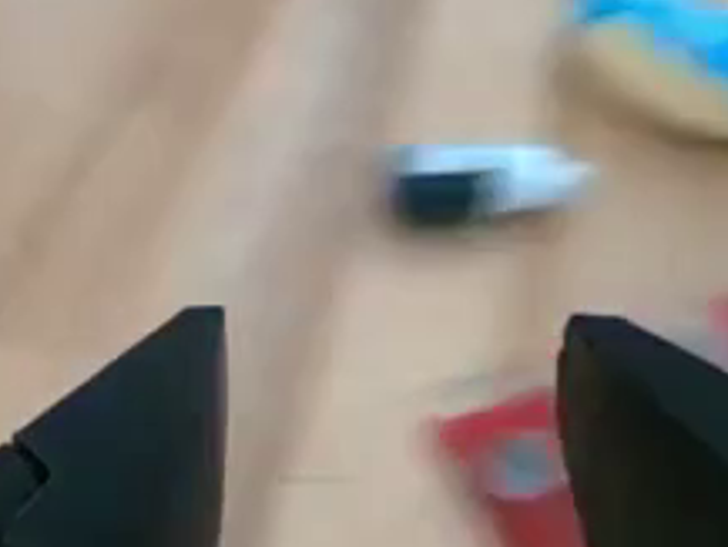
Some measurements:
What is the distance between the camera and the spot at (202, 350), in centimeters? 9.4 centimeters.
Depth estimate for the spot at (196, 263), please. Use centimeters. 25.4 centimeters.
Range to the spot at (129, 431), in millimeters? 77 millimeters.
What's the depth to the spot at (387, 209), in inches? 10.8 inches.
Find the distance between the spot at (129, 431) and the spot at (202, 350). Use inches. 0.7 inches.
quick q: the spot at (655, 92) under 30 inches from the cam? Yes.
